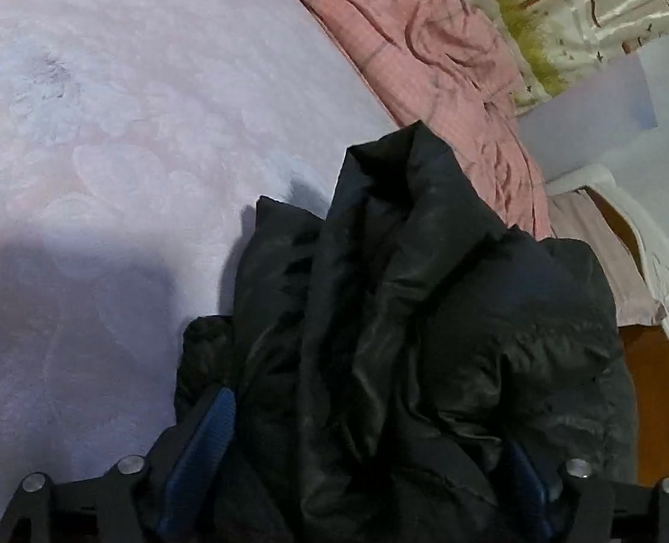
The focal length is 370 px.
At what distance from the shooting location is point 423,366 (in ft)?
0.33

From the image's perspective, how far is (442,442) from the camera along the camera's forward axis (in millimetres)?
89

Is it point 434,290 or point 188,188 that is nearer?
point 434,290

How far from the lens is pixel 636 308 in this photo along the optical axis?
820 mm

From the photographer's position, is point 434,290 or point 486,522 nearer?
point 486,522

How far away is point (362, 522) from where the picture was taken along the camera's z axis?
81mm

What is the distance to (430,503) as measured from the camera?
0.08 meters

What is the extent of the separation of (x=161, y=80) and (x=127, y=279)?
0.11 meters

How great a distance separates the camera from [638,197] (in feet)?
3.67

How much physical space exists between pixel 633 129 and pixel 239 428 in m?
1.79

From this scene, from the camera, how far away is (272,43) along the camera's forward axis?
27.7 cm

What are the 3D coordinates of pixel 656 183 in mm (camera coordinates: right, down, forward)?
(1340, -400, 1085)

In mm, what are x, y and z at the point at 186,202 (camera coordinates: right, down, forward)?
(-60, -28, 140)

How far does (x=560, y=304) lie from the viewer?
9.7 centimetres

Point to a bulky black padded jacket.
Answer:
(412, 313)

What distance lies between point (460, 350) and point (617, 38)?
4.826 ft

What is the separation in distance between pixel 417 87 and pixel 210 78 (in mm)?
349

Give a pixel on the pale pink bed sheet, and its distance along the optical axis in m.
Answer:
[49, 131], 0.097 m

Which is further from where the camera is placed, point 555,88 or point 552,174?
point 552,174

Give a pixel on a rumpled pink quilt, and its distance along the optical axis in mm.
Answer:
[412, 11], 509 mm
